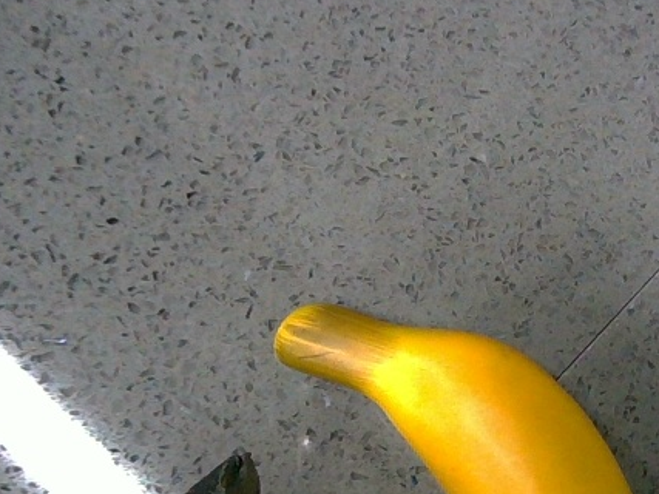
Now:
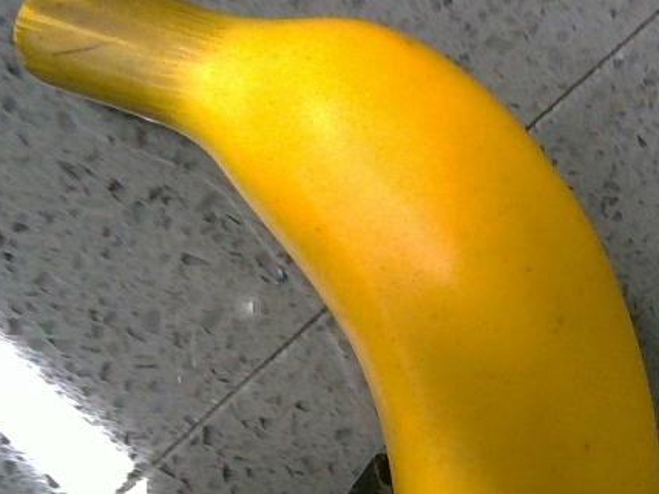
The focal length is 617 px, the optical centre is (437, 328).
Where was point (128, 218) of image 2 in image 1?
[318, 452]
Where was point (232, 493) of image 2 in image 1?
out of view
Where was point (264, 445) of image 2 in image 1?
out of view
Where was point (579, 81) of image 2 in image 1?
[603, 328]
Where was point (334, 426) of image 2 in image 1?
out of view
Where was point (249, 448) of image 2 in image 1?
out of view
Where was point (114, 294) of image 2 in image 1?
out of view
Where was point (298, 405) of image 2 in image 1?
out of view
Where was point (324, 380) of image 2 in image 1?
out of view
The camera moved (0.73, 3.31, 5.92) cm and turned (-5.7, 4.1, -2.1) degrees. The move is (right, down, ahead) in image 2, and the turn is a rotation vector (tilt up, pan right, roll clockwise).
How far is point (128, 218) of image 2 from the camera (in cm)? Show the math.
Match in image 1: (318, 452)
Lens distortion: small
Corrected for the turn = (318, 452) rotated by (5.7, -4.1, 2.1) degrees = (270, 385)
Parallax in y = 385 - 218 = 167 px
Pixels from centre = 385 - 328 = 57 px
Depth = (focal length * move down - pixels from centre * move ahead) / parallax = (617 * 3.31 - 57 * 5.92) / 167 = (2042.27 - 337.44) / 167 = 1704.83 / 167 = 10.2 cm
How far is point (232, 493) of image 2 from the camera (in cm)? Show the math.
Match in image 1: out of view, so can't triangulate
Depth ~ 10.3 cm
